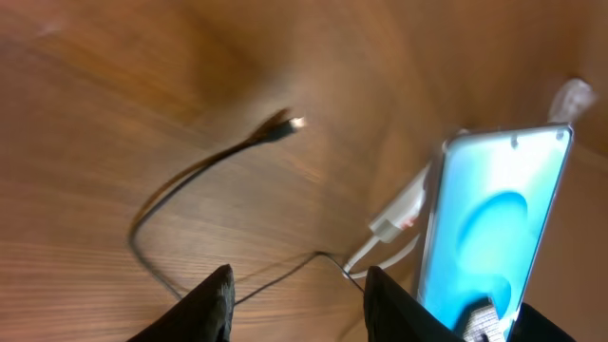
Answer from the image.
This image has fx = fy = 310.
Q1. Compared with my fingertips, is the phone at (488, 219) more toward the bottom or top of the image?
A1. top

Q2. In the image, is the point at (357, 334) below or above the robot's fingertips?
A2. below

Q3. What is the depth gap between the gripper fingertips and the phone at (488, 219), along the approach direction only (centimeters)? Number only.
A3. 4.4

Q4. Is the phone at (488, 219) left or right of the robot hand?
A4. right

